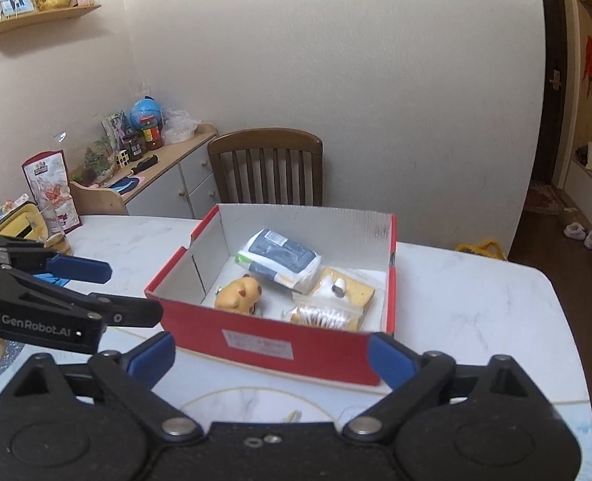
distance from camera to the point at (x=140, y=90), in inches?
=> 45 in
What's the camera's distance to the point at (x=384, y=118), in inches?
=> 41 in
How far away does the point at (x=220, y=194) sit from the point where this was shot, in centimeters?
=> 128 cm
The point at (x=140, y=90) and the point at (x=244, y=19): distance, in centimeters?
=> 55 cm
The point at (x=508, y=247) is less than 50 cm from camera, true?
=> no
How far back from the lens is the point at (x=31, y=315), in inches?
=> 4 in
